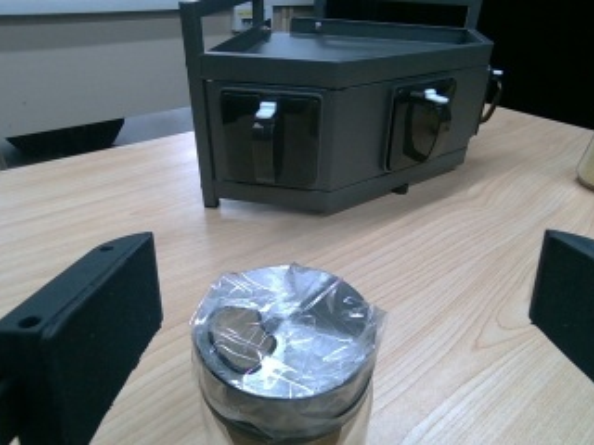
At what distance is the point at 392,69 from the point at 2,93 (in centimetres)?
151.6

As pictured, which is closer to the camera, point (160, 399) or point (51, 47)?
point (160, 399)

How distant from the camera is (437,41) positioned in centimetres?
56.9

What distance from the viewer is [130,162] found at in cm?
55.8

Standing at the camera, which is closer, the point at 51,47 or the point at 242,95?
the point at 242,95

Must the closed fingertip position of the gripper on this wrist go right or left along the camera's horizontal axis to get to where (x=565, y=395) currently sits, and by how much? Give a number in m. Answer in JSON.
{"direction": "right", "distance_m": 0.150}

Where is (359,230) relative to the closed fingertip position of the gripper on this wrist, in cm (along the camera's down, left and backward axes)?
(0.1, -5.2, -29.0)

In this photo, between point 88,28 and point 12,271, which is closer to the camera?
point 12,271

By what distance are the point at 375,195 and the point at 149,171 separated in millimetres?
294

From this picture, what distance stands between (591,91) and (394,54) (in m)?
0.75

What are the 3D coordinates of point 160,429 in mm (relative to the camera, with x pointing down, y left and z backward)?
(110, 72, -213)

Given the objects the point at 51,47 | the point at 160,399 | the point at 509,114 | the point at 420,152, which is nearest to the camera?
the point at 160,399

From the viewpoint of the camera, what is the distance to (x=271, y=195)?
43.3cm

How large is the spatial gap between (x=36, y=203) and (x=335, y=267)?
0.34 m

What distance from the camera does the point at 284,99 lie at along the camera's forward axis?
37.4 cm

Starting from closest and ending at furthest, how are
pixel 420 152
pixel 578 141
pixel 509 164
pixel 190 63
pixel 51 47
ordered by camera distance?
pixel 190 63 < pixel 420 152 < pixel 509 164 < pixel 578 141 < pixel 51 47

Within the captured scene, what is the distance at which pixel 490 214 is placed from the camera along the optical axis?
17.44 inches

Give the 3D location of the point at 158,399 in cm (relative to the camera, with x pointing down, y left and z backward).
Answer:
(10.1, 7.9, -22.9)

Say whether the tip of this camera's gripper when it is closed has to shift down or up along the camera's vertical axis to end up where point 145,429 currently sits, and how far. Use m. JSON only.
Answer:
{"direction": "down", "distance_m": 0.102}

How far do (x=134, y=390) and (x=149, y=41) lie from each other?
165.5cm

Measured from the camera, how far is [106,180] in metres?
0.51

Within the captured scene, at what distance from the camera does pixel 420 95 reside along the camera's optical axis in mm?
422

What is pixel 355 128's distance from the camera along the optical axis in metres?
0.41

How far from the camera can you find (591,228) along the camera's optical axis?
419 millimetres

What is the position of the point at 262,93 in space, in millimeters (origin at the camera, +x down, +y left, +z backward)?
(-120, 32, -377)

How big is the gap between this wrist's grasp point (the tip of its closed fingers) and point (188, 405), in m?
0.16

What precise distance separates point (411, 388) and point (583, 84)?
94.9 centimetres
